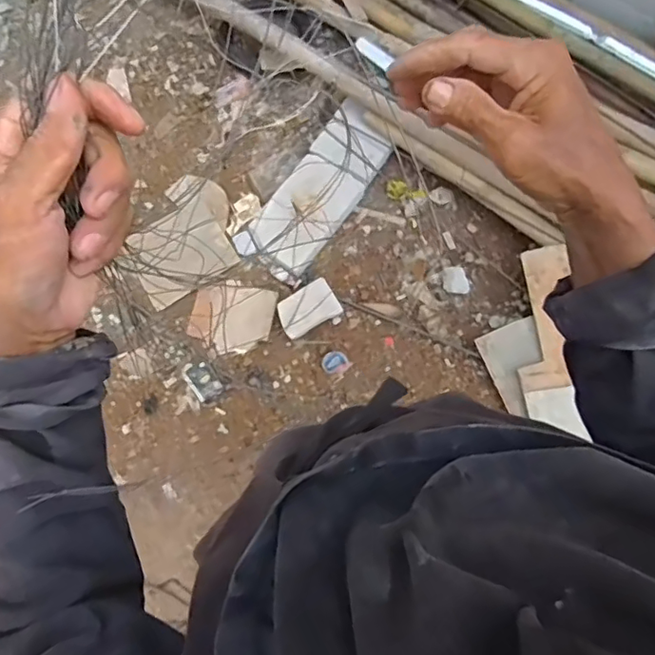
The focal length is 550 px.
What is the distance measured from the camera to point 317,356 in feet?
5.096

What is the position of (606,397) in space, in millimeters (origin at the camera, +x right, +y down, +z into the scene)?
(207, 52, 420)

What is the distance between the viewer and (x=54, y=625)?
31.2cm

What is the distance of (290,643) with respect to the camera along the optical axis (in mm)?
211

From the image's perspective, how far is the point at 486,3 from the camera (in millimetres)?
1563

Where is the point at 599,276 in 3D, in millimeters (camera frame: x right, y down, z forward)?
(189, -37, 390)

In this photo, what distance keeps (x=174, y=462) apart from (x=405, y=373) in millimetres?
684

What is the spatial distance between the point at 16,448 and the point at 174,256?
1.349 meters

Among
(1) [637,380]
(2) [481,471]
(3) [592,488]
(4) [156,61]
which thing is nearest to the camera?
(3) [592,488]

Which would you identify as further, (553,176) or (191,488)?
(191,488)

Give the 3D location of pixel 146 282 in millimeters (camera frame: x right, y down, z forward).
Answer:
(-527, -133, 1567)

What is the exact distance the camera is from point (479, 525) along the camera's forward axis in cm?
26.3

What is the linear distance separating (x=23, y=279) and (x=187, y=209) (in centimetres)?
141.8

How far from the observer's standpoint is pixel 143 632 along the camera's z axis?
31.9 centimetres

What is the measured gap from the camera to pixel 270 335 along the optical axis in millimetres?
1561

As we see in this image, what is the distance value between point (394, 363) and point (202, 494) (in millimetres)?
639

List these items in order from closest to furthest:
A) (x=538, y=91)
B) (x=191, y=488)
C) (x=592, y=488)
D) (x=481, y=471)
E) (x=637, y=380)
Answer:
(x=592, y=488)
(x=481, y=471)
(x=538, y=91)
(x=637, y=380)
(x=191, y=488)

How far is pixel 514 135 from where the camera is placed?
0.332m

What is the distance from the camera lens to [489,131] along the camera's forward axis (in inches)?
13.46

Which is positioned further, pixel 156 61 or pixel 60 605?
pixel 156 61

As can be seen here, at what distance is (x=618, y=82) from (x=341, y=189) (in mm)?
819

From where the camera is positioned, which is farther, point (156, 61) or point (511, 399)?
point (156, 61)

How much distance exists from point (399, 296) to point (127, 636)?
53.04 inches
